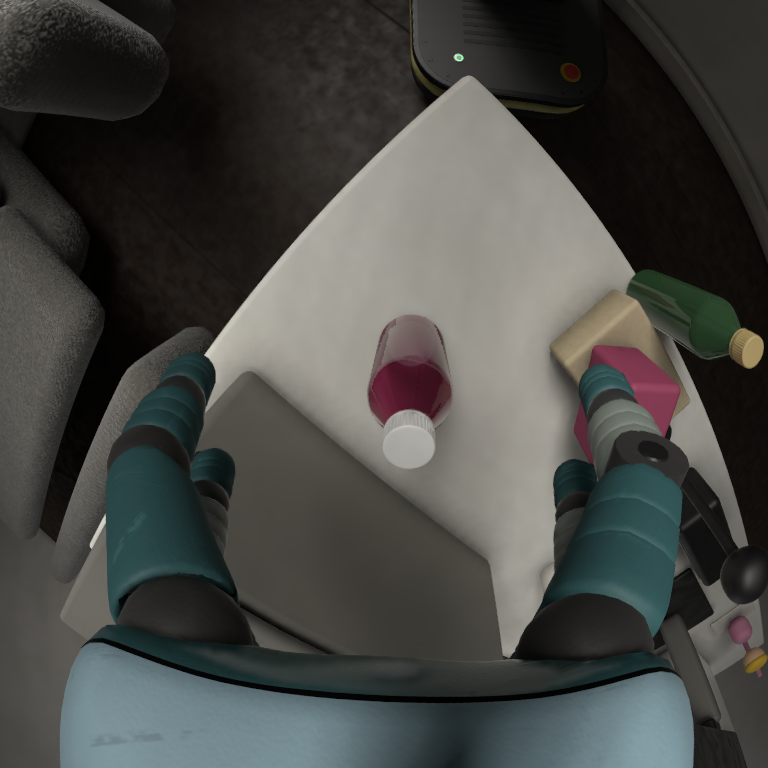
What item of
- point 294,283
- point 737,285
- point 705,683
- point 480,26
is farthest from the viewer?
point 737,285

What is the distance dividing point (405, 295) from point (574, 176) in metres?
0.891

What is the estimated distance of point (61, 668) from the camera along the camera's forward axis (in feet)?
4.511

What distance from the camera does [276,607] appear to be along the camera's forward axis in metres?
0.225

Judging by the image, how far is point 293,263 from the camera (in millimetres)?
344

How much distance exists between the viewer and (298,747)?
0.022 metres

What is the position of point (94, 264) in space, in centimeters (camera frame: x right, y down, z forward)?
(-101.4, -41.9, 109.0)

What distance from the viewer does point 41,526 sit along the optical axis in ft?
6.065

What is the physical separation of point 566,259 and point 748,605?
3.353ft

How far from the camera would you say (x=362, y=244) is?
1.093 ft

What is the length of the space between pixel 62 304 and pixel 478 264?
884 millimetres

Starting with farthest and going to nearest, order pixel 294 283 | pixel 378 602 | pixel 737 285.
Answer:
1. pixel 737 285
2. pixel 294 283
3. pixel 378 602

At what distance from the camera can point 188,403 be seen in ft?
0.299

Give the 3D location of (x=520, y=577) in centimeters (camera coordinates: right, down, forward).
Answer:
(19.9, 28.2, 50.9)

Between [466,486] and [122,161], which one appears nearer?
[466,486]

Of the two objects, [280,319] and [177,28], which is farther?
[177,28]

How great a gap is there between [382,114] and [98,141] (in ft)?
3.112

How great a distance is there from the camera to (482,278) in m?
0.338

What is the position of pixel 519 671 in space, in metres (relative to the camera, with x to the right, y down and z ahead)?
(0.014, 0.030, 0.032)

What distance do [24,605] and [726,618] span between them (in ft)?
10.733

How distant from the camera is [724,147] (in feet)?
2.403

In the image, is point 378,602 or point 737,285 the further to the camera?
point 737,285

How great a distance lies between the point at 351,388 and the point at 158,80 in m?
0.494
